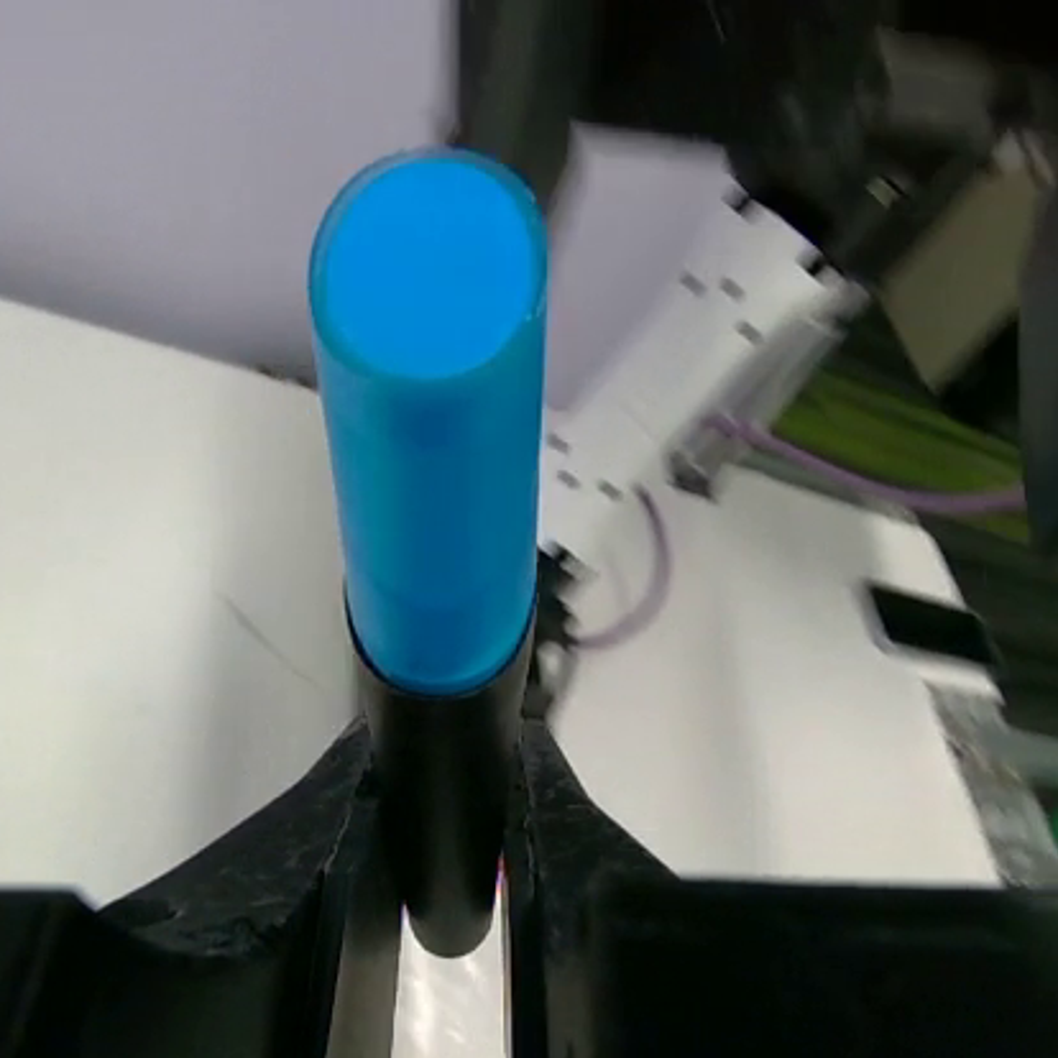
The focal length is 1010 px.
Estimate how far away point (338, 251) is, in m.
0.064
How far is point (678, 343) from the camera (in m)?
0.486
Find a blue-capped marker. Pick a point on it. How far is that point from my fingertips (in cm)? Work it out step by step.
Where the fingertips would meet: pixel (454, 735), depth ≈ 14.9 cm
Blue-capped marker: pixel (430, 249), depth ≈ 6.5 cm
Ahead = object depth - fingertip depth = 6.5 - 14.9 = -8.4 cm
Right of the fingertips ≈ 0.2 cm
Down from the fingertips ≈ -4.1 cm
Total distance = √(ahead² + right² + down²) = √((-8.4)² + 0.2² + (-4.1)²) = 9.3 cm
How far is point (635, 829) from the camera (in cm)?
65.0
